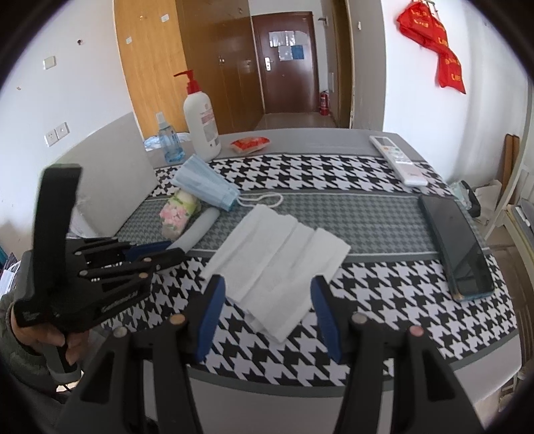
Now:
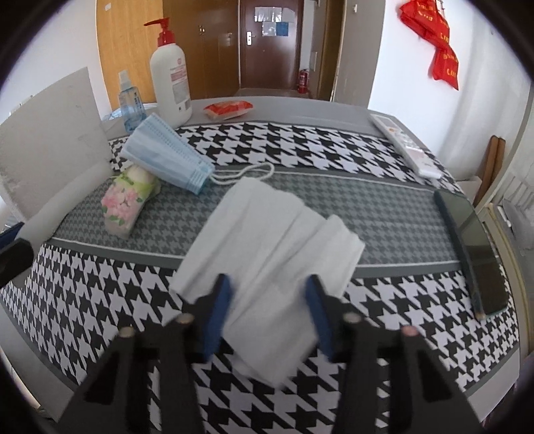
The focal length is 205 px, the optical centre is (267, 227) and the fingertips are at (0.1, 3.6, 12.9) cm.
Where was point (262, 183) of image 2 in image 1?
[270, 209]
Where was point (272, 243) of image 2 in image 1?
[273, 250]
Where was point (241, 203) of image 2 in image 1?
[253, 223]
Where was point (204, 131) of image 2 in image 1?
[232, 163]
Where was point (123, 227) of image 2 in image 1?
[176, 232]
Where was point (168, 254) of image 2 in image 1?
[208, 249]
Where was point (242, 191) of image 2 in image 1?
[254, 215]
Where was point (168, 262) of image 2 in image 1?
[208, 254]
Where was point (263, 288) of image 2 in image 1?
[267, 279]
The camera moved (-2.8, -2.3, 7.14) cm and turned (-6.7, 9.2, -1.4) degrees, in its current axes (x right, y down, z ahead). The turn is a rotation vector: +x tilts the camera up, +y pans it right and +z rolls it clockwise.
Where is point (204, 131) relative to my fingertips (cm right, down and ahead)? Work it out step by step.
Same point in image 1: (232, 163)
Lens distortion: too large to triangulate
Depth: about 26.8 cm
Right of the camera: about -9.2 cm
Down from the camera: about -14.1 cm
From the fingertips = (right, down, depth) - fingertips = (-9.2, -14.1, 26.8) - (0.1, 3.6, 12.9) = (-9.3, -17.7, 13.9) cm
Between the fingers? no
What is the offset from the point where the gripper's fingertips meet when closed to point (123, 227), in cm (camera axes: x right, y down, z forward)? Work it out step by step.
Same point in image 1: (176, 232)
Lens distortion: significant, but it mostly cancels in the depth
With the camera's turn undone = (176, 232) rotated by (6.7, -9.2, 1.4) degrees = (133, 204)
Parallax in y = 204 - 227 = -23 px
Pixels from centre = 204 - 227 = -23 px
Depth = (focal length * move down - pixels from centre * move ahead) / parallax = (205 * (-2.3) - (-23) * 7.14) / (-23) = (-471.5 - (-164.22)) / (-23) = -307.28 / (-23) = 13.4 cm
Right of the camera: about -11.5 cm
Down from the camera: about 0.0 cm
From the fingertips = (right, down, depth) - fingertips = (-11.5, 0.0, 13.4) - (0.1, 3.6, 12.9) = (-11.6, -3.6, 0.5) cm
Between the fingers? no
